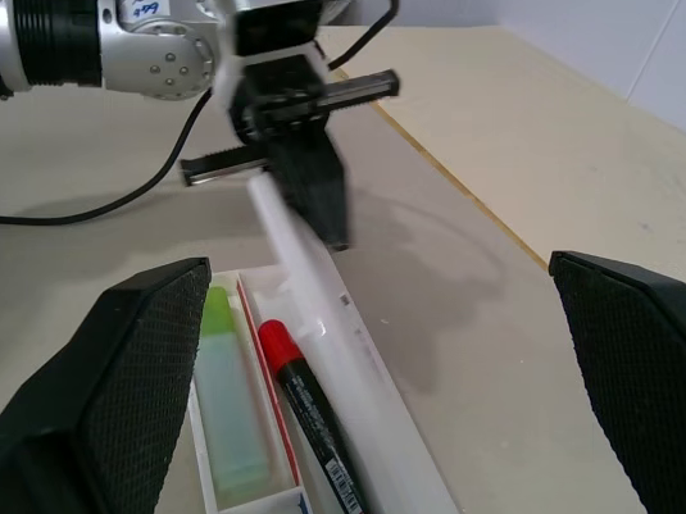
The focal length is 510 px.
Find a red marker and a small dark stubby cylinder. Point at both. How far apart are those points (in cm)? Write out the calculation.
Red marker: pixel (310, 405), depth ≈ 24.8 cm
Small dark stubby cylinder: pixel (57, 14), depth ≈ 26.1 cm
Gap across the image ≈ 24.1 cm
Depth gap = 26.1 − 24.8 = 1.3 cm
Straight-line distance = √(gap across the image² + depth gap²) = √(24.1² + 1.3²) = 24.1 cm
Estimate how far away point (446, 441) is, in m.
0.25
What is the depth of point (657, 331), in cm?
7.1
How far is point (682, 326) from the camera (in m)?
0.07
